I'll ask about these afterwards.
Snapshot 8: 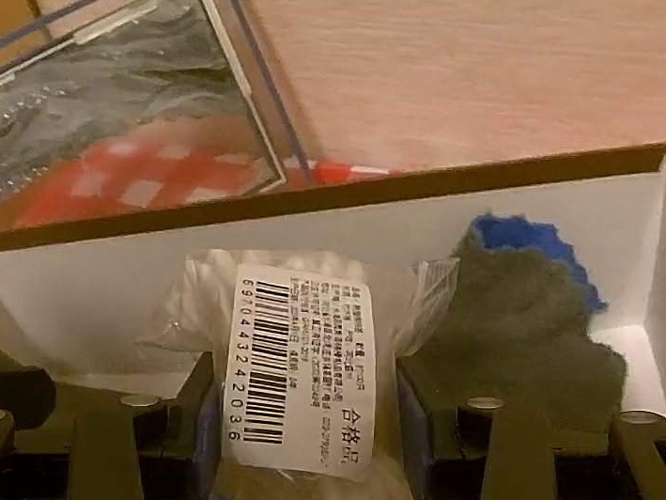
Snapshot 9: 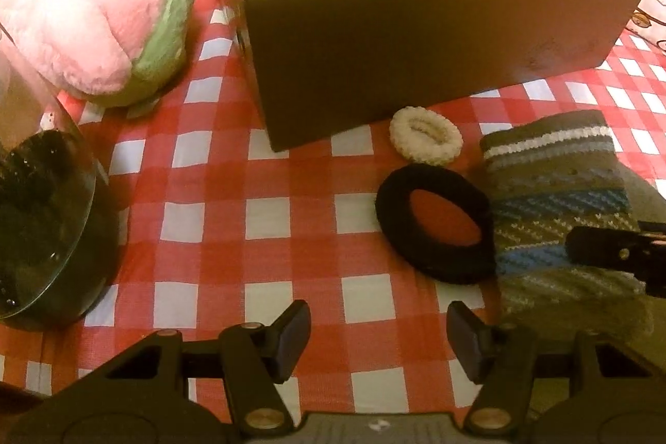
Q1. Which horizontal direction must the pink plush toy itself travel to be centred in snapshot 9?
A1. Right.

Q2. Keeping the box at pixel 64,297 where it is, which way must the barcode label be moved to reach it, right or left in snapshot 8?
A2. Left.

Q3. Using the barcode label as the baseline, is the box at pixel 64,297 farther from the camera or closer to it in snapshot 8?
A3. Farther.

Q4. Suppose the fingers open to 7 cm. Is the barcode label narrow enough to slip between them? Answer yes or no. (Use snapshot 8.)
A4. Yes.

